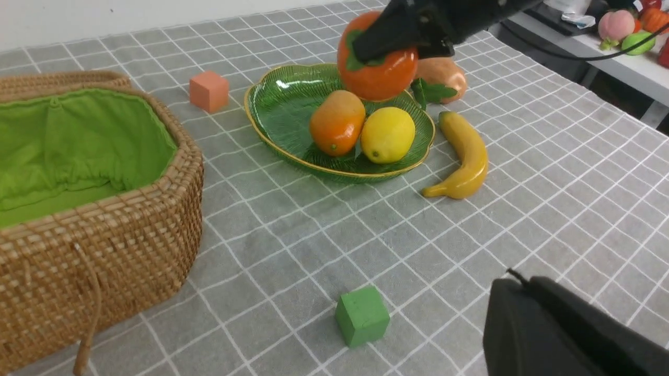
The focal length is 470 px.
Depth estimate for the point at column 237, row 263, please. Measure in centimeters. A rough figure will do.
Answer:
47
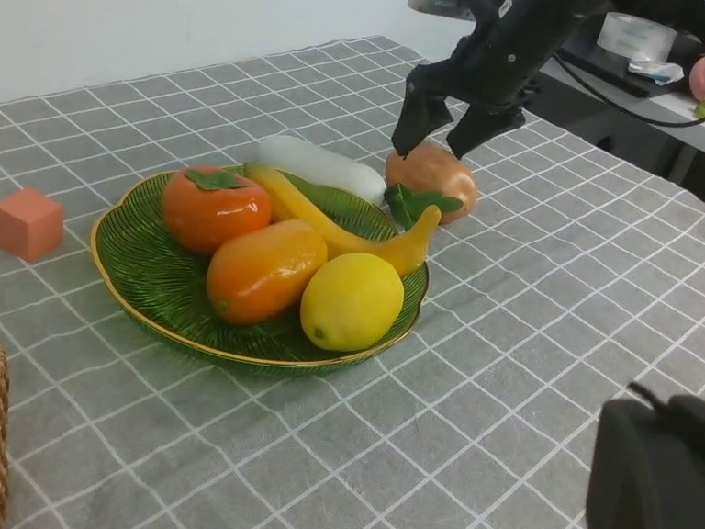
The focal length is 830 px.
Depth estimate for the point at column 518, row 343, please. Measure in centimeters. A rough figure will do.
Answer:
70
